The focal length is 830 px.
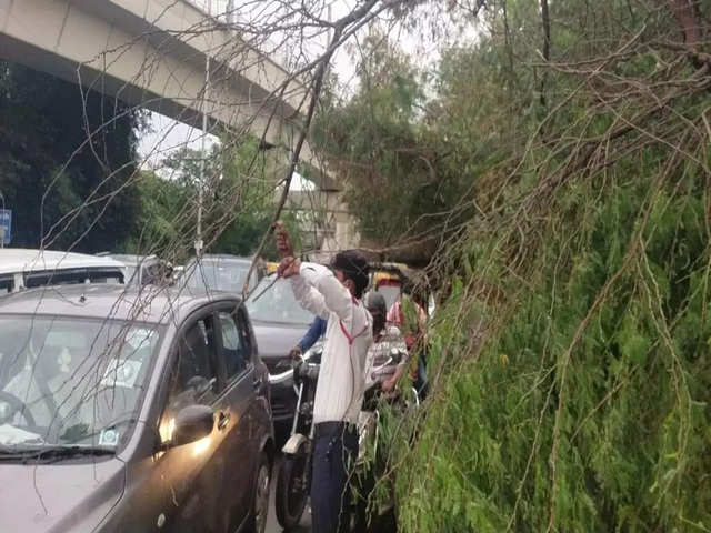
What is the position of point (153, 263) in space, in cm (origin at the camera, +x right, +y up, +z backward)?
(-70, 1, -289)

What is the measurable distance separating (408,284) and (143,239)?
970 millimetres

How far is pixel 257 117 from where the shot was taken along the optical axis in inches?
129

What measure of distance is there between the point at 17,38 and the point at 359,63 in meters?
12.5

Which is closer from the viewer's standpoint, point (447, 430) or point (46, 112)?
point (447, 430)

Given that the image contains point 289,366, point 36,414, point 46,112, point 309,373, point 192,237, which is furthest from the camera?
point 46,112

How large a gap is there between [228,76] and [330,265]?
3.80ft

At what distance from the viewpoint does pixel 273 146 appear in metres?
3.48

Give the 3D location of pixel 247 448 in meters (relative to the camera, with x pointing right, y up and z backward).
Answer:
(-0.63, -1.05, -4.81)

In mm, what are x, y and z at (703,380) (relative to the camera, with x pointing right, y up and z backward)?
(956, -313, -2281)

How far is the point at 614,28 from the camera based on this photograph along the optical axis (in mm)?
4250

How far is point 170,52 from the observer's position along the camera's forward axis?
11.0ft

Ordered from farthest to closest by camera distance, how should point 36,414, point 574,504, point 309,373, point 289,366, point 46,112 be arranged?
1. point 46,112
2. point 289,366
3. point 309,373
4. point 36,414
5. point 574,504

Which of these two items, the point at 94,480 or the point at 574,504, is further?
the point at 94,480

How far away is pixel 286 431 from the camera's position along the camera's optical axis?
7.12m

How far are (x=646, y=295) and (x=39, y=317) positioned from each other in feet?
9.77

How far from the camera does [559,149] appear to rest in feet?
8.84

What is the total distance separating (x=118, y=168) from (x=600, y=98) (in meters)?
1.72

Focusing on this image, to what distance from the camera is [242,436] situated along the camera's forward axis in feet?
15.6

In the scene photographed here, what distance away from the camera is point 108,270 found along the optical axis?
732cm

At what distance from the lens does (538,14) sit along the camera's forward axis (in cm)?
531

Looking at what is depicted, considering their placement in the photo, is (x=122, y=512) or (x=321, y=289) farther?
(x=321, y=289)

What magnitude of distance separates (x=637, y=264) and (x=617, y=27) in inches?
92.7
